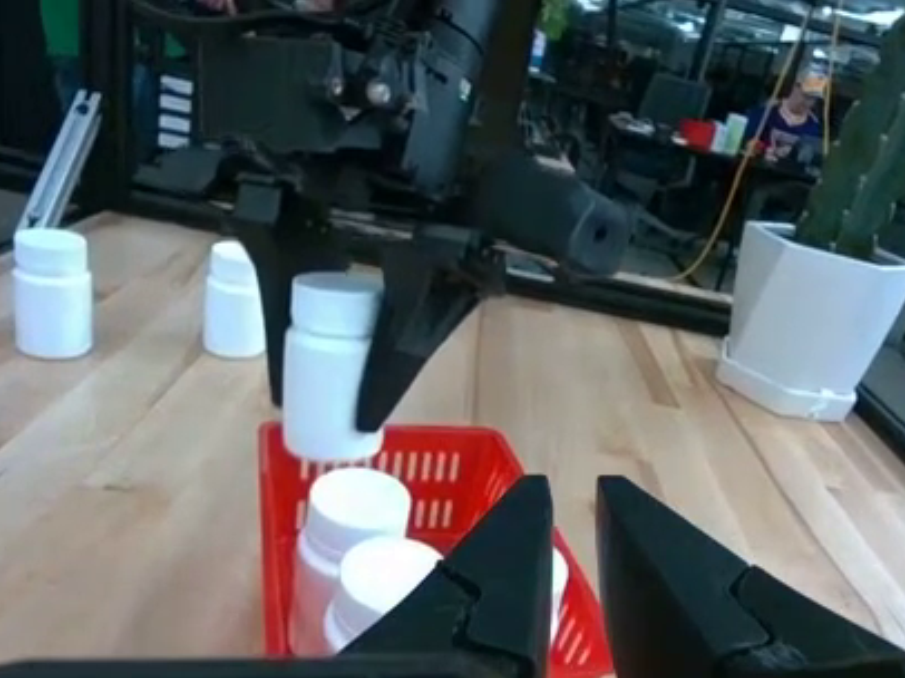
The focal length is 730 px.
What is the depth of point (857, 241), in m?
0.587
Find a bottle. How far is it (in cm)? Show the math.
Location: (50, 250)
Edge pixels: (52, 230), (52, 357)
Size in pixels = 357 - 230 = 127 px
Physical size ≈ 7.7 cm
Depth = focal length · physical size / size in pixels = 730 · 7.7 / 127 = 44.3 cm
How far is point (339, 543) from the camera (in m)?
0.250
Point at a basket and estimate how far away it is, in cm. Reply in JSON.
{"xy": [458, 469], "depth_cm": 35.9}
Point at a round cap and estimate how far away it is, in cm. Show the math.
Location: (333, 295)
Edge pixels: (293, 301), (378, 307)
Size in pixels = √((378 - 293)² + (307 - 301)²) = 85 px
Physical size ≈ 3.2 cm
Depth = focal length · physical size / size in pixels = 730 · 3.2 / 85 = 27.5 cm
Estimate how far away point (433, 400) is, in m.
0.508
